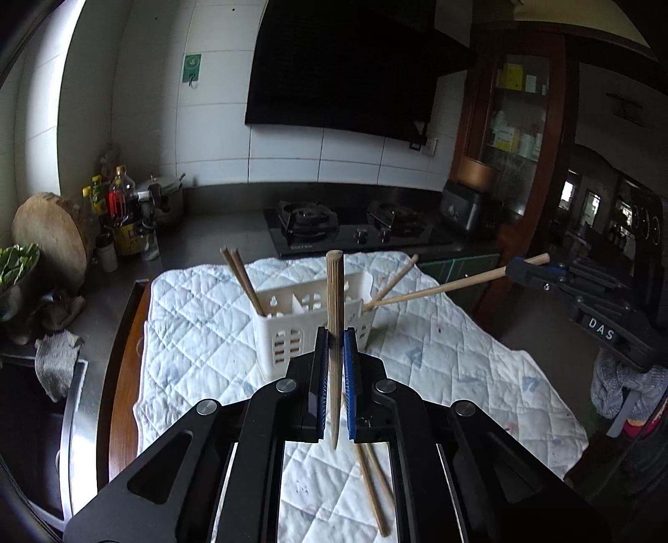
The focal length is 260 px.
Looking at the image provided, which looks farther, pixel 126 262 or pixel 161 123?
pixel 161 123

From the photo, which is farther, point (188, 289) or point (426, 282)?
point (426, 282)

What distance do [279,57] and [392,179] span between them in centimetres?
84.9

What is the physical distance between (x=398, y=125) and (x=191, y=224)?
1020mm

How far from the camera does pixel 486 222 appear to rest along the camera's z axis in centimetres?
107.9

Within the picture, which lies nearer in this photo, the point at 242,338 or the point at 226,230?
the point at 242,338

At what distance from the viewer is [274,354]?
1.102 ft

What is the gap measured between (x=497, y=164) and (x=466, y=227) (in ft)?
1.629

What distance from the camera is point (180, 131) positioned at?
798 millimetres

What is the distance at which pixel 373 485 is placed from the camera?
0.784 ft

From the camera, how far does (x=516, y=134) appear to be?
0.996 metres

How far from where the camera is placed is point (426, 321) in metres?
0.543

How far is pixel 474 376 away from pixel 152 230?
896 mm

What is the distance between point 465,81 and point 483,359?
154.2cm

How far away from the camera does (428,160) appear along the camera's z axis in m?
1.317

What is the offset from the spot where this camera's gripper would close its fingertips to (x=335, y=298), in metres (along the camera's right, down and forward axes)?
(-0.001, -0.021, -0.001)

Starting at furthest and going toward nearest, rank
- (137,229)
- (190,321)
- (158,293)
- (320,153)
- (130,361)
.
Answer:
(320,153)
(137,229)
(158,293)
(190,321)
(130,361)

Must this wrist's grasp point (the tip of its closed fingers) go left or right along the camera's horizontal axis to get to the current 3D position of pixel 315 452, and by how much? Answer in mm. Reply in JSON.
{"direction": "left", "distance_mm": 28}

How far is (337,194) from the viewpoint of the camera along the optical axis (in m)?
1.207

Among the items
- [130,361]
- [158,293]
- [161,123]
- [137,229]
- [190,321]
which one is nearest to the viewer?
[130,361]

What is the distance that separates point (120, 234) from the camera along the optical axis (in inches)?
22.16

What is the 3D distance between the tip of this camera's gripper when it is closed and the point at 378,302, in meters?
0.237

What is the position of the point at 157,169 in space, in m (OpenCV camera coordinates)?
(-0.758, -0.425, 0.831)

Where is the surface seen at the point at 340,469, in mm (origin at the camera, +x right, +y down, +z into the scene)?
(5, 257, 259)

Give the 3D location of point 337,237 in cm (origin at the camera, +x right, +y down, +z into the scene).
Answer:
(0.1, -11.7, 92.8)

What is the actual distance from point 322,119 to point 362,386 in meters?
1.102

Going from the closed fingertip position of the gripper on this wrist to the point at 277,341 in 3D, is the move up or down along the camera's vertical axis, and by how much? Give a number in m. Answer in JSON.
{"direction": "down", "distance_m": 0.059}
